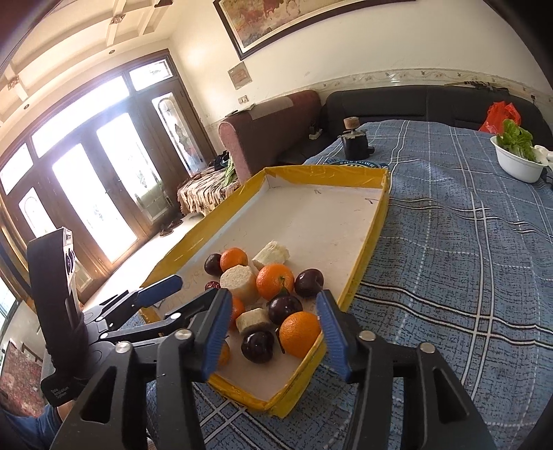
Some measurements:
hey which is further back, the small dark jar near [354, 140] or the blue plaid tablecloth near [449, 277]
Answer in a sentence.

Of the small dark jar near [354, 140] and the blue plaid tablecloth near [449, 277], the one sitting further away is the small dark jar.

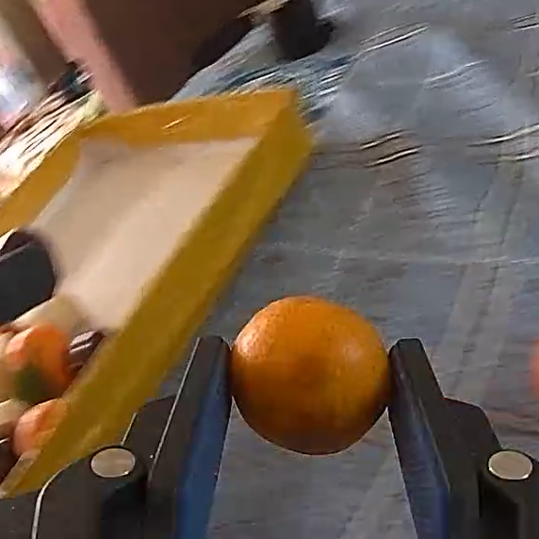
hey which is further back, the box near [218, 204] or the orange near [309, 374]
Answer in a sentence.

Of the box near [218, 204] and the orange near [309, 374], the one sitting further away is the box.

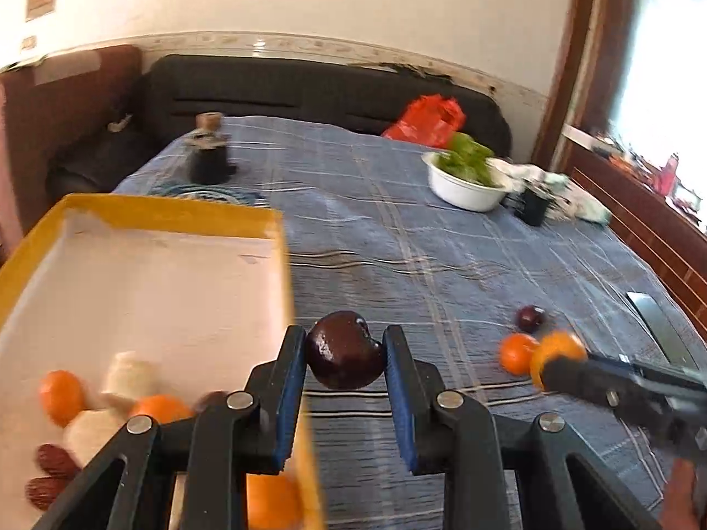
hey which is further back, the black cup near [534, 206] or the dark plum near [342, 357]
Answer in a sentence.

Of the black cup near [534, 206] and the dark plum near [342, 357], the one sitting further away is the black cup.

